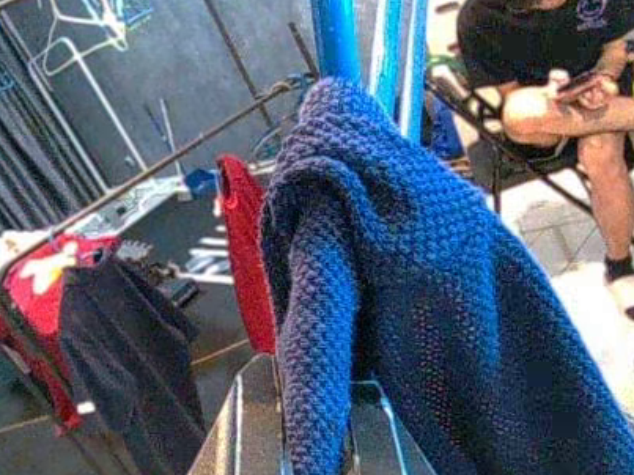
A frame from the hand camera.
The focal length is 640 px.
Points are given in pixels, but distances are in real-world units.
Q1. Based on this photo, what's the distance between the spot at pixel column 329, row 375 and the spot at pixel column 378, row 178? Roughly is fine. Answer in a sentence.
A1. The distance from the spot at pixel column 329, row 375 to the spot at pixel column 378, row 178 is 3 centimetres.

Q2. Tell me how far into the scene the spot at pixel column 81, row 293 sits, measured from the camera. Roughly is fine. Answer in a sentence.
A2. The spot at pixel column 81, row 293 sits 113 centimetres from the camera.

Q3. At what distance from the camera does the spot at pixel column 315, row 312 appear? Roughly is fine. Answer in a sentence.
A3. The photo places the spot at pixel column 315, row 312 at a depth of 8 centimetres.

